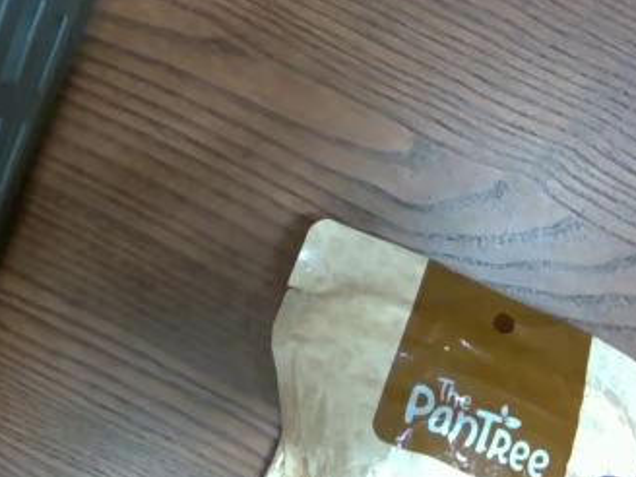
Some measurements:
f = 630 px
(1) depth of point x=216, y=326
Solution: The depth is 25.2 cm.
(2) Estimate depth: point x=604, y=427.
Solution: Point x=604, y=427 sits about 22.7 cm away.
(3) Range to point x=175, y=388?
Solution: 25.4 cm, roughly.
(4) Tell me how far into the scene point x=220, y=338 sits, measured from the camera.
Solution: The camera is 25.3 cm from point x=220, y=338.
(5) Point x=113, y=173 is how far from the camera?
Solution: Around 24.8 cm.
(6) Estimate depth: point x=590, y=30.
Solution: Looks like 24.5 cm.
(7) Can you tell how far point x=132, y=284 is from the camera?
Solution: Close to 25.1 cm.
